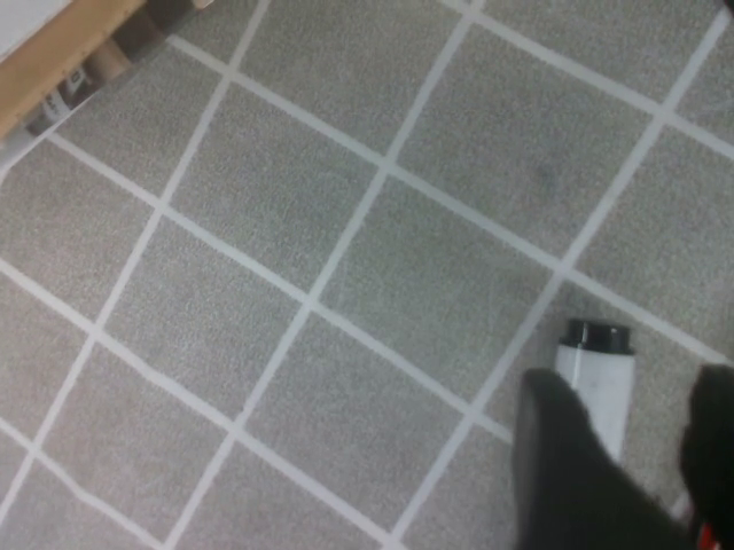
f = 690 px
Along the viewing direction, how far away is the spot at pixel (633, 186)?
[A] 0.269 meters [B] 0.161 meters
B
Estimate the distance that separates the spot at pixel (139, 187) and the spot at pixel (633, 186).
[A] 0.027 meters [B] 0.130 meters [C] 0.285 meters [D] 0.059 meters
B
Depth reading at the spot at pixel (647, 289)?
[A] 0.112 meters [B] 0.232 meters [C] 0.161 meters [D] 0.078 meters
C
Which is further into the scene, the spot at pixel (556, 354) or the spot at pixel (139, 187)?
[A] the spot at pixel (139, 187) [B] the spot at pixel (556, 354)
A
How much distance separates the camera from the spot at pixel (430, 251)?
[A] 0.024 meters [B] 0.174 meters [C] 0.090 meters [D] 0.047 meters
B
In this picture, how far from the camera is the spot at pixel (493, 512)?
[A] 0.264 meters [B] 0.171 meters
B
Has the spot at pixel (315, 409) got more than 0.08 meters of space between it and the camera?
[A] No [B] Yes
B
